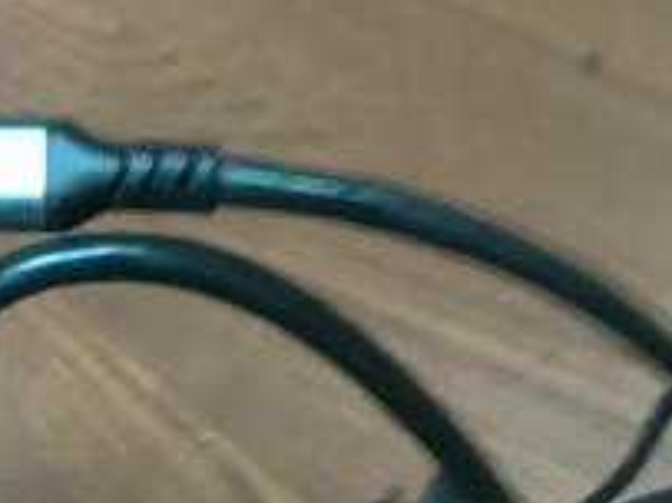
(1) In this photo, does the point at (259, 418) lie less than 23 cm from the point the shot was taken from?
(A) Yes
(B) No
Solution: (B) No
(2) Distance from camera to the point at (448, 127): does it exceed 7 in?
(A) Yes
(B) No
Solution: (A) Yes
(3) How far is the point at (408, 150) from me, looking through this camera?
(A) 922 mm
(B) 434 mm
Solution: (B) 434 mm
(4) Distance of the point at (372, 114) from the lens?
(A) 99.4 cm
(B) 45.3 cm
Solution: (B) 45.3 cm
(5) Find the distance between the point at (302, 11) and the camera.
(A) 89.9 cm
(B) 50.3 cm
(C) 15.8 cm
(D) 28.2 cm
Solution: (B) 50.3 cm
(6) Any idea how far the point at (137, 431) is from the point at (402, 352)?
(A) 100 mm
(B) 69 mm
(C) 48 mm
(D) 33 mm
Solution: (A) 100 mm
